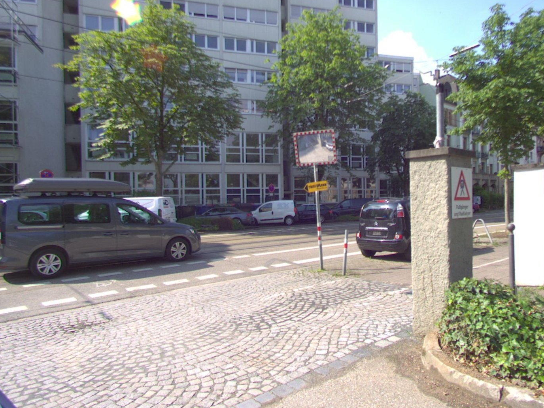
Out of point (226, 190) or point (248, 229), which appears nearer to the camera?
point (248, 229)

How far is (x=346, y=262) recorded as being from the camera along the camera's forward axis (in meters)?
10.0

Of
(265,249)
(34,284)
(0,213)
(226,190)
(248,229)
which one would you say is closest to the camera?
(34,284)

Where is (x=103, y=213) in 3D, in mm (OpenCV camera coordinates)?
(-4260, 231, 10449)

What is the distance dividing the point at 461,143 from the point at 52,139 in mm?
52060

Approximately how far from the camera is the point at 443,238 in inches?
369

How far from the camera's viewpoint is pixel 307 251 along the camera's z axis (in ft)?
37.7

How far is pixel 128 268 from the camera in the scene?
9381 mm

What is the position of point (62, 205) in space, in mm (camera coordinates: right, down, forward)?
(-4953, 27, 9850)

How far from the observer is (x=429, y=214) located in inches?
360

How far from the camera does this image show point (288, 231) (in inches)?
720

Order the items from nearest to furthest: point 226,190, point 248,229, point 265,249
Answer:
point 265,249, point 248,229, point 226,190

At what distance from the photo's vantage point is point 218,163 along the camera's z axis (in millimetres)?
35584

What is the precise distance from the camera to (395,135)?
117 ft

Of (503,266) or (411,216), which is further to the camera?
(411,216)

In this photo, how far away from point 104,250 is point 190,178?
104 feet

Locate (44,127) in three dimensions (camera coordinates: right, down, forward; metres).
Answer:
(-15.03, -4.91, 27.46)

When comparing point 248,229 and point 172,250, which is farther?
point 248,229

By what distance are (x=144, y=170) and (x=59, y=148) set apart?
27.0ft

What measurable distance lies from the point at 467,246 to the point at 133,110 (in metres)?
18.9

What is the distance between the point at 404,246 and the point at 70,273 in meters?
7.55

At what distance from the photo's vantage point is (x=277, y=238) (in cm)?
1550

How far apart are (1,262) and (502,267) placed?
986 centimetres
